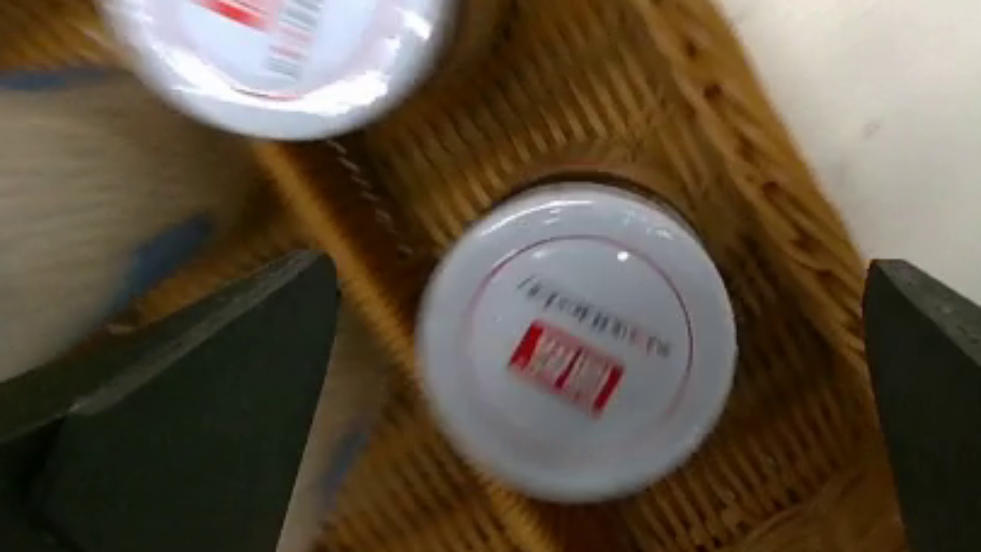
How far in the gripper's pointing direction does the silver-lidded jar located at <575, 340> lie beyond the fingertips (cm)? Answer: 0.7
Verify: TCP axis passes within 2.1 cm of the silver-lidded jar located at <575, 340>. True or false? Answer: False.
